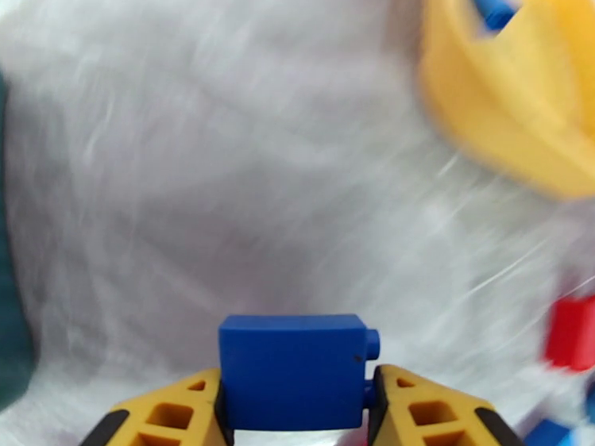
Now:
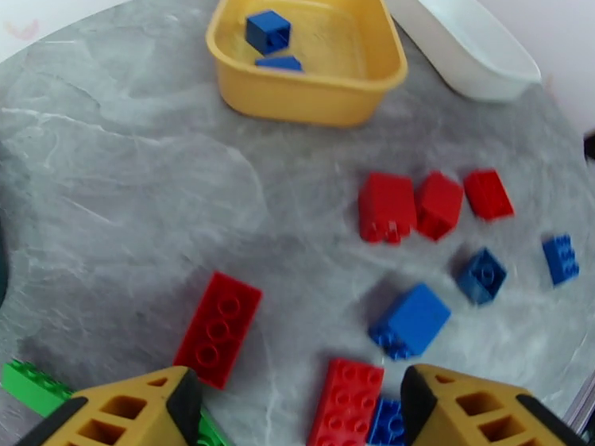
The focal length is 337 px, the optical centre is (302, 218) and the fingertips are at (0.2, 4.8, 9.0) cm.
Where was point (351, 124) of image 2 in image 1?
[573, 199]
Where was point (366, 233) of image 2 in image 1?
[554, 359]
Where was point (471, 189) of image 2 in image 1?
out of view
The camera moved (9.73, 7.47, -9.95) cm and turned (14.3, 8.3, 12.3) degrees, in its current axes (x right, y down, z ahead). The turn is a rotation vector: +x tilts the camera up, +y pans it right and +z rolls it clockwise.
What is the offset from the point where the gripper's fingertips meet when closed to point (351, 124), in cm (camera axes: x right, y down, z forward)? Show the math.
In image 1: (573, 199)
Lens distortion: too large to triangulate
Depth ≈ 27.2 cm
Right of the camera ≈ 4.1 cm
Down from the camera ≈ -7.9 cm
Offset = (right, down, depth) − fingertips = (4.1, -7.9, 27.2) − (0.2, 4.8, 9.0) = (3.9, -12.7, 18.2) cm
Between the fingers? no
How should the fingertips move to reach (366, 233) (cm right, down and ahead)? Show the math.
In image 1: (554, 359)
Lens distortion: too large to triangulate
Depth ≈ 23.2 cm
Right of the camera = (x − centre x) × depth ÷ focal length = (366 − 302) × 23.2 ÷ 337 = 4.4 cm
Down from the camera = (y − centre y) × depth ÷ focal length = (233 − 218) × 23.2 ÷ 337 = 1.0 cm
Offset = (right, down, depth) − fingertips = (4.4, 1.0, 23.2) − (0.2, 4.8, 9.0) = (4.2, -3.8, 14.2) cm
Between the fingers? no
